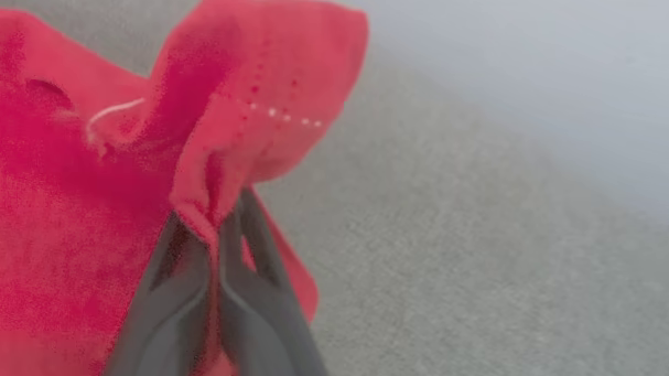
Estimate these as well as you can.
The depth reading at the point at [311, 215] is 24.7cm.
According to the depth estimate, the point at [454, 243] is 27.1cm from the camera.
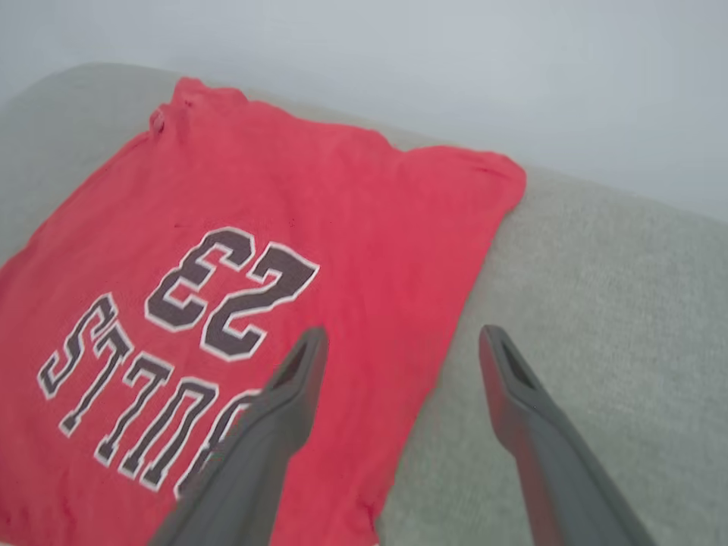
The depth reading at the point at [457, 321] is 23.1cm.
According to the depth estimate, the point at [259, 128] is 35.2cm from the camera.
